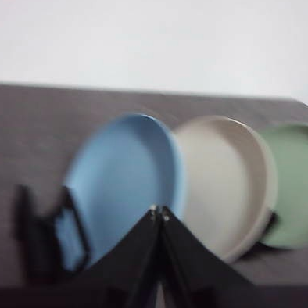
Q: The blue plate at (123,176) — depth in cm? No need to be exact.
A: About 43 cm from the camera.
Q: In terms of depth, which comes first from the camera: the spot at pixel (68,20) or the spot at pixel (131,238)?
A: That's the spot at pixel (131,238).
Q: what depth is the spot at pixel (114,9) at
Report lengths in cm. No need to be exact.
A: 73 cm.
